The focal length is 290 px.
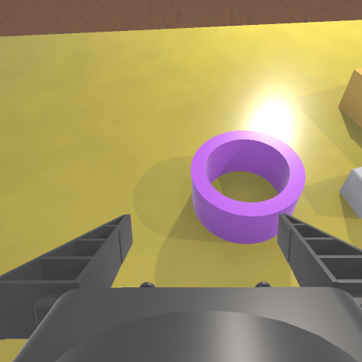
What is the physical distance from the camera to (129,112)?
399 mm

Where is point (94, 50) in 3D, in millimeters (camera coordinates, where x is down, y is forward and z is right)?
(-228, 516, -151)

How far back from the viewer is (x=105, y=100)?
421 mm

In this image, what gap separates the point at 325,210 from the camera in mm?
279

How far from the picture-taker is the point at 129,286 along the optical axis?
249mm

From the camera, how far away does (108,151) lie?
35.4 centimetres

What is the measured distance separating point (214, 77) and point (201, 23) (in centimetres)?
228.9

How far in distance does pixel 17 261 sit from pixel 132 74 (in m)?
0.313

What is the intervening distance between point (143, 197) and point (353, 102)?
11.29 inches

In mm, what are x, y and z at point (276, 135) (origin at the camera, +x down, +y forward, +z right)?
(-57, 352, 119)

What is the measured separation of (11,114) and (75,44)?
0.199m

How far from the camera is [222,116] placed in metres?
0.381

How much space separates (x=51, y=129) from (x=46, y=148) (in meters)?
0.035

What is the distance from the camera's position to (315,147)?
33.4cm

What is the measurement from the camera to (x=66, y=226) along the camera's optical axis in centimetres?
29.1

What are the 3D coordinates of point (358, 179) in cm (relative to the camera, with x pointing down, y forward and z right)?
(-0.2, 25.9, 16.5)

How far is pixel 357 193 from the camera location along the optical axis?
0.264 m
